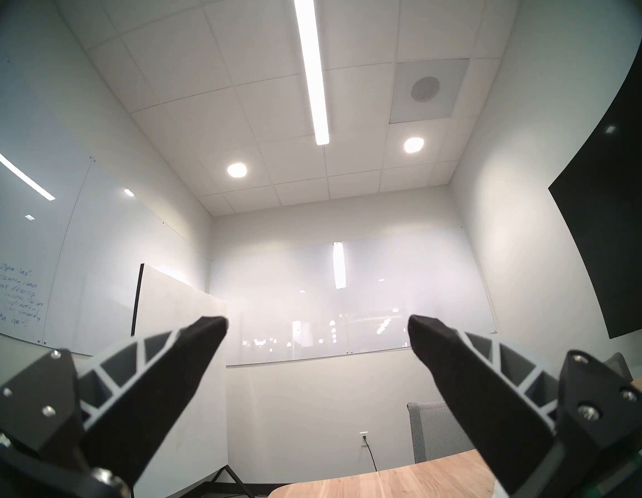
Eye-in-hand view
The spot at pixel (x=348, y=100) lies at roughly 2.16 metres from the camera.
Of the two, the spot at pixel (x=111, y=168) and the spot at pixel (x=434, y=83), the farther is the spot at pixel (x=434, y=83).
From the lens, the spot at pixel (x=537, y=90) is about 1.55 metres away.
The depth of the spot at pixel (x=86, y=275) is 1.47 metres.
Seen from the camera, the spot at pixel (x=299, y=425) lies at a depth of 2.40 metres.
